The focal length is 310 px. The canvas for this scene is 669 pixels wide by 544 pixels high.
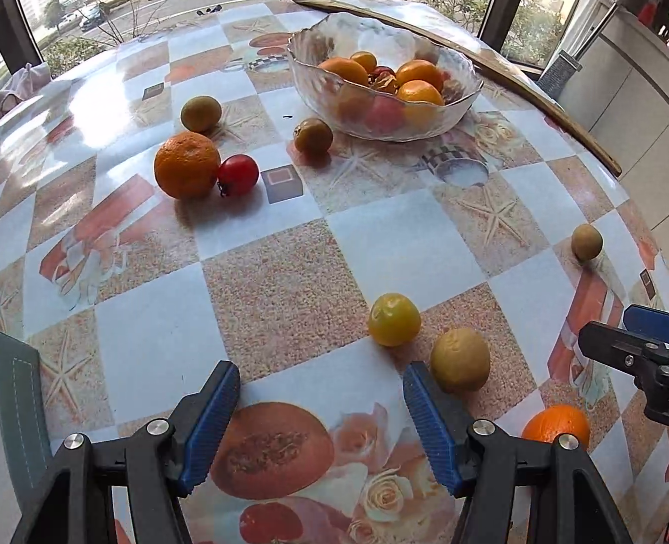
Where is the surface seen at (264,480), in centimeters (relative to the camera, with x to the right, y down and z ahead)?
(-2.8, 8.5, 10.3)

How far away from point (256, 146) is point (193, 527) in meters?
0.208

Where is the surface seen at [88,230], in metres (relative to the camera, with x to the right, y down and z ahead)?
(-0.150, -0.028, 0.144)

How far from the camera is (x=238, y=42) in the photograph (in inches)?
9.67

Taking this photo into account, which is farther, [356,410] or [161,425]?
[356,410]

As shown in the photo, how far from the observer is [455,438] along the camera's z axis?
71 mm

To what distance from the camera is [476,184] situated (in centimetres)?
17.9

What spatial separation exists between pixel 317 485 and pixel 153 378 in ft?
0.281

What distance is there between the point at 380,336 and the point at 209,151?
122 mm

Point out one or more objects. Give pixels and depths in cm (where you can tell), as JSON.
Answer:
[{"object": "orange", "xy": [555, 425], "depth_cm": 9.4}, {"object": "red tomato", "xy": [238, 174], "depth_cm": 14.6}, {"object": "glass bowl", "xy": [313, 88]}, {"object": "grey box", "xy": [13, 394]}, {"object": "yellow fruit", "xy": [394, 320], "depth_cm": 11.9}, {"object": "tan fruit", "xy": [460, 360], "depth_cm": 10.9}]

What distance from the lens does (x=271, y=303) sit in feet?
0.445

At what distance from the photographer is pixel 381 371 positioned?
12.7 centimetres

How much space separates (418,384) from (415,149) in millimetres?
148

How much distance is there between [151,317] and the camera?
127 mm

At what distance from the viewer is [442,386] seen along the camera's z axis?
0.112m

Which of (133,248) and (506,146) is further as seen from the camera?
(506,146)

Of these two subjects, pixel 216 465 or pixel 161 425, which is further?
pixel 216 465

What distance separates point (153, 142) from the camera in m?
0.176
